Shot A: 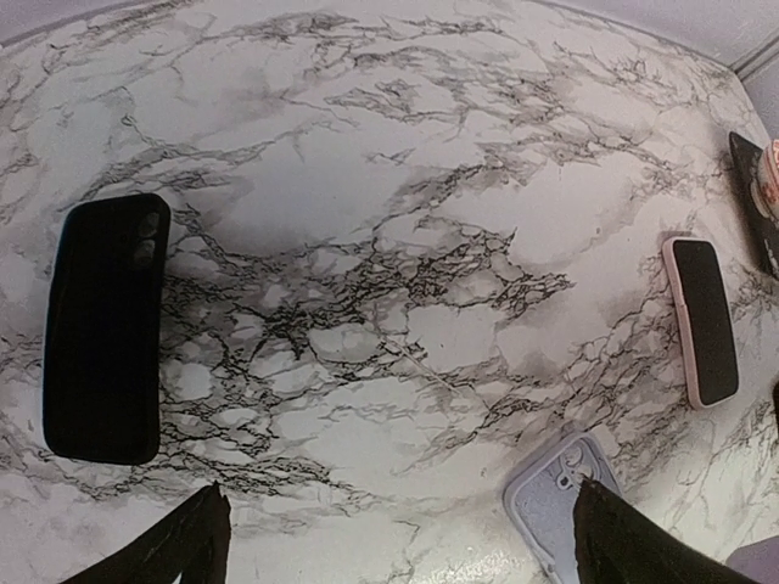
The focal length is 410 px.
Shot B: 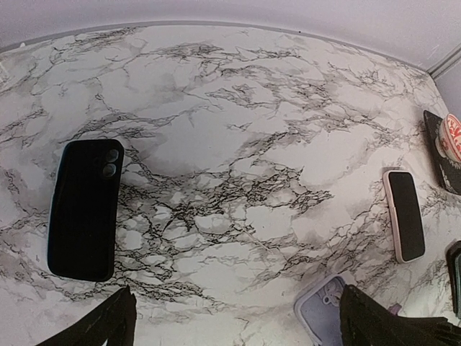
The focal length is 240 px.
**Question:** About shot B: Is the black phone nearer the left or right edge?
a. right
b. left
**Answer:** b

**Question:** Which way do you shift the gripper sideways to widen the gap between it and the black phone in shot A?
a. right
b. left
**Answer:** a

